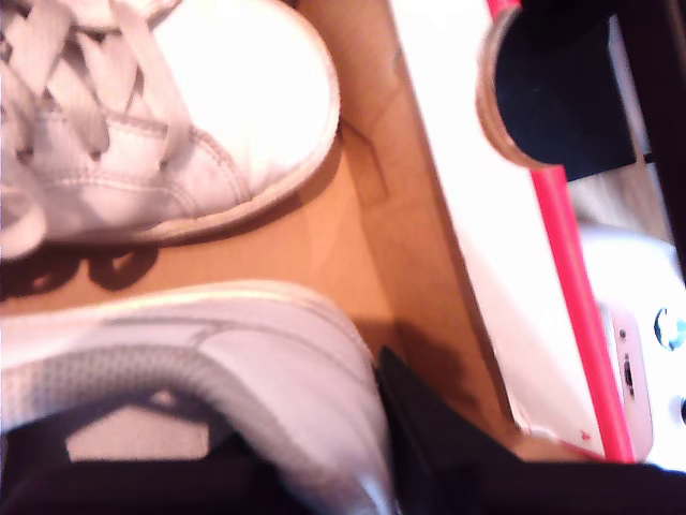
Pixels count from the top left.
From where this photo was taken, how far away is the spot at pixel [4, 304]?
16.8 centimeters.

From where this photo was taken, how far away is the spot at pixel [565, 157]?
14.2 centimeters.

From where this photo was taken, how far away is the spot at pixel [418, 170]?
17.2 centimeters.

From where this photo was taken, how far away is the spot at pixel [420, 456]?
8.3 centimeters.

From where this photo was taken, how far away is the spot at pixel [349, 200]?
22.6 centimeters.

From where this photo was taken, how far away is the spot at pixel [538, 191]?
13.0 centimeters.

